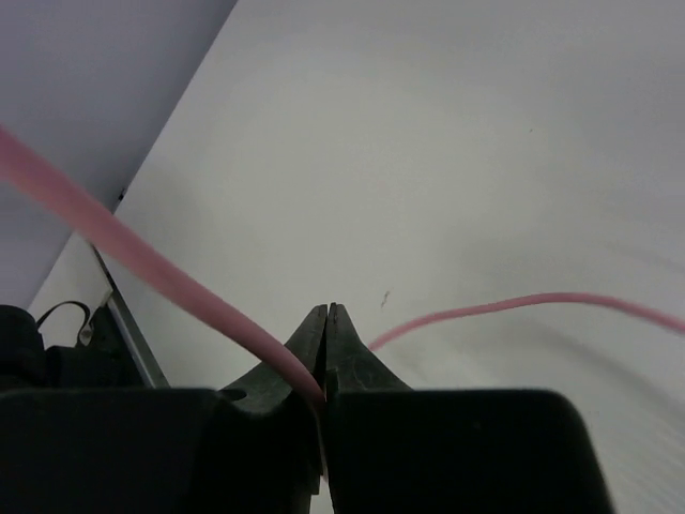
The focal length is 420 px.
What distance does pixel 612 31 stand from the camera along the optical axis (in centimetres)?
23.9

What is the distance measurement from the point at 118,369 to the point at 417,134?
36.1 cm

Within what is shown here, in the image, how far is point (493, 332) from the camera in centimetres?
23.0

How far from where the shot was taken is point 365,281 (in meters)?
0.291

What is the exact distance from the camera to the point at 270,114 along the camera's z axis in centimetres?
41.7

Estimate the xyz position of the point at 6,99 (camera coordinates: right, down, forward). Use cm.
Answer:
(-40.8, -19.5, 50.5)

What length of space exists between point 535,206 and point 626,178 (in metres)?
0.045

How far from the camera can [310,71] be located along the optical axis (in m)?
0.398

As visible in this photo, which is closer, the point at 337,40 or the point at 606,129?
the point at 606,129

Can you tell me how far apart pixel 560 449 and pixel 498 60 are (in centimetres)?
30.1

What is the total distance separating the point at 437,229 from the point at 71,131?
0.536 m

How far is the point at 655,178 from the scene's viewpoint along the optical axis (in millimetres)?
206

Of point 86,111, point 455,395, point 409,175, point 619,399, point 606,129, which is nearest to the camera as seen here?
point 455,395

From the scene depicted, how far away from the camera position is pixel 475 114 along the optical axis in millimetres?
278

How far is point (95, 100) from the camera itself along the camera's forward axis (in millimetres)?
557

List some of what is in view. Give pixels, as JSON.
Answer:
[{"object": "thin pink cable", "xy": [139, 257]}]

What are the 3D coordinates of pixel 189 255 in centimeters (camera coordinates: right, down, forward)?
(-15.7, -0.5, 42.7)

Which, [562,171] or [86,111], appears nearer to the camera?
[562,171]
